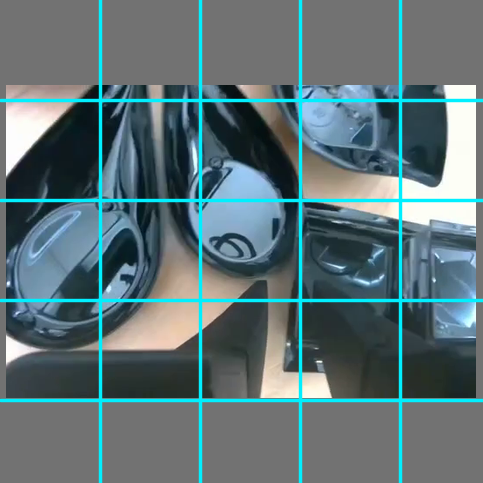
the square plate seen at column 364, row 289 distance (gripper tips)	4cm
